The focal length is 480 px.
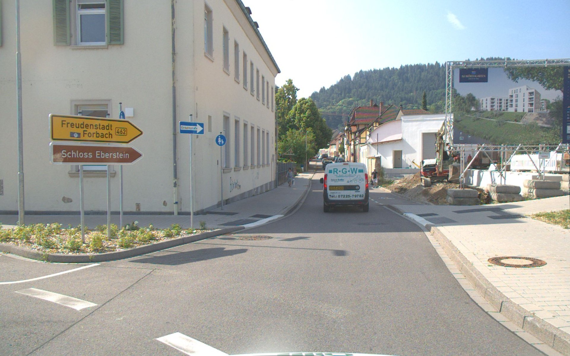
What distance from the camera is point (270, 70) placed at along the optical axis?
35908 mm

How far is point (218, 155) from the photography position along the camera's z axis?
18983mm

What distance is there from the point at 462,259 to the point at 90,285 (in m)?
5.52

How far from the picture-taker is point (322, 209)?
19766mm

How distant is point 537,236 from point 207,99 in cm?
1180

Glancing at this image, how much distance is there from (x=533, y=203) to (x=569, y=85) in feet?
21.5

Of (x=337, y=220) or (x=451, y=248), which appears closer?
(x=451, y=248)

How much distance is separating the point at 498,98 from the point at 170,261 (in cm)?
1648

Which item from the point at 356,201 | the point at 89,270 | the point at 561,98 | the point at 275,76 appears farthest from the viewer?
the point at 275,76

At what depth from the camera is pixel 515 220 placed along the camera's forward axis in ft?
39.4

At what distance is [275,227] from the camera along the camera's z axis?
1312 cm

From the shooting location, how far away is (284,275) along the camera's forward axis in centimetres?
706

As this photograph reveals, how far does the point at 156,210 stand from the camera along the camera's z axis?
1604cm

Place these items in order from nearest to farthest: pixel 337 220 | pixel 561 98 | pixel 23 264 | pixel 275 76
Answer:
pixel 23 264, pixel 337 220, pixel 561 98, pixel 275 76

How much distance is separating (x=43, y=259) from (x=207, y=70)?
10086mm

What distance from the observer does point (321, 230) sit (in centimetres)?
1223

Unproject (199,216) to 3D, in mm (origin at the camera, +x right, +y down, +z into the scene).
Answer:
(-2903, 1274, 15355)

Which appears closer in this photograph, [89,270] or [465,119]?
[89,270]

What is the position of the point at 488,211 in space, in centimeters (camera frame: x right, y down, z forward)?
(617, 108, 1487)

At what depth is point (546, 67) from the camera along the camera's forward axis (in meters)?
19.6

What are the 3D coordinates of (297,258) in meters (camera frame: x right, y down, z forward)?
(0.14, 1.38, 8.32)

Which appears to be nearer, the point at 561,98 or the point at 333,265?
the point at 333,265

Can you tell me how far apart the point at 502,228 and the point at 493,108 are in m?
10.8
